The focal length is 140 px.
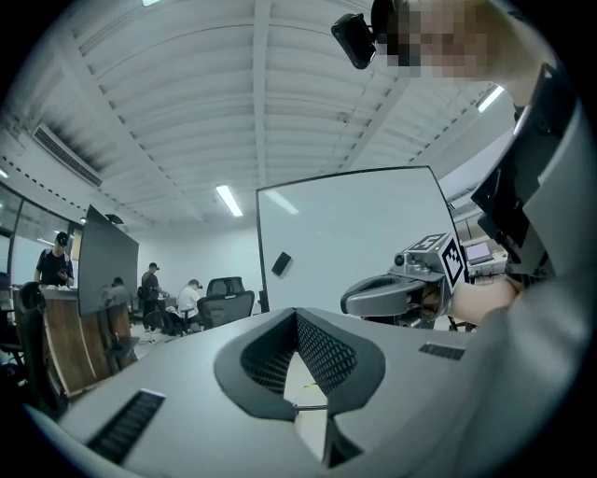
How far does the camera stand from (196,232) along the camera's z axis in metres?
3.377

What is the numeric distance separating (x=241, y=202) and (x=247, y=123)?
81.44 inches

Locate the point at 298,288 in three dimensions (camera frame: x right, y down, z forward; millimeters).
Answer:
(10, 253, 663)

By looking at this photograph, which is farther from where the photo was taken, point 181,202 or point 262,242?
point 181,202

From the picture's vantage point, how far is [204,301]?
953mm

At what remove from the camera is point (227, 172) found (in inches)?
85.98

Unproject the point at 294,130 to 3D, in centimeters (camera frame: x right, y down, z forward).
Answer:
(-3.5, -144.0, 163.8)

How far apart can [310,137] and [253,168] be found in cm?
107.4

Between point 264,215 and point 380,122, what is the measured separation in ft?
6.712

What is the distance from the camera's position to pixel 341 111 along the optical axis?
4.582 feet

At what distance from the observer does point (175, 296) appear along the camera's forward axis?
9.338 ft

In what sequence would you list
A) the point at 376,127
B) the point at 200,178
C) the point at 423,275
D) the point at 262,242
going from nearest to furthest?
1. the point at 423,275
2. the point at 262,242
3. the point at 376,127
4. the point at 200,178

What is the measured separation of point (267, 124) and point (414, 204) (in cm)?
181.1

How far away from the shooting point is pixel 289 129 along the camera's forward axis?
1.609 metres

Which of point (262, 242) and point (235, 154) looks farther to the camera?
point (235, 154)

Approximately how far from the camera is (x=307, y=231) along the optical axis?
0.719 m

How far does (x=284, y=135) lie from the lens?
5.612 ft
